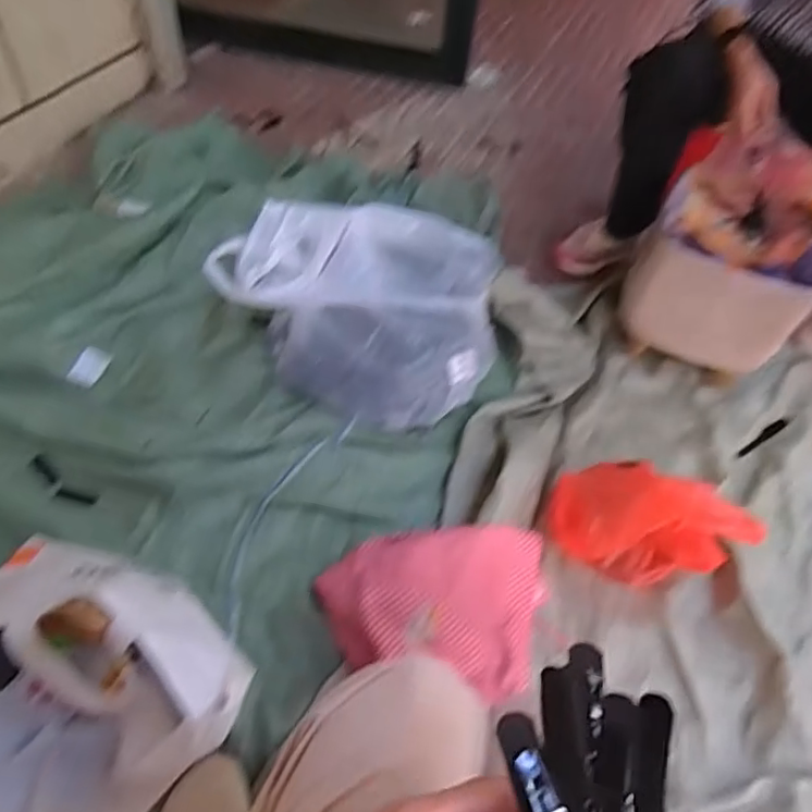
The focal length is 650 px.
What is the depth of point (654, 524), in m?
0.80
